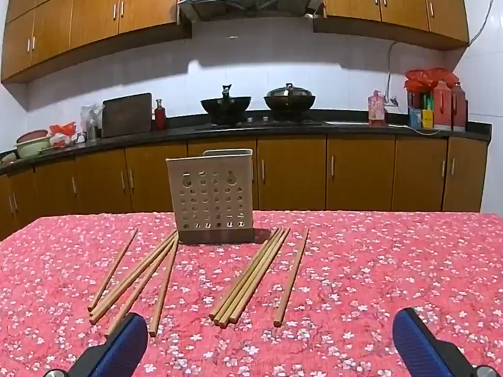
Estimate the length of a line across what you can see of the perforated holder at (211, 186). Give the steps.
Physical size ≈ 12.7 cm
Opposite edges: (171, 197), (251, 195)
Size in pixels = √((251 - 171)² + (197 - 195)²) = 80 px
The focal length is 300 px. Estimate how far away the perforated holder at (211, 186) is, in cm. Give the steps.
Depth = focal length · physical size / size in pixels = 300 · 12.7 / 80 = 47.6 cm
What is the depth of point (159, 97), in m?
1.898
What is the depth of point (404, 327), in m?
0.098
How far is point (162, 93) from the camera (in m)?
1.889
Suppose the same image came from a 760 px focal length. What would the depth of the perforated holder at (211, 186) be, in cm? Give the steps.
Depth = focal length · physical size / size in pixels = 760 · 12.7 / 80 = 120.7 cm
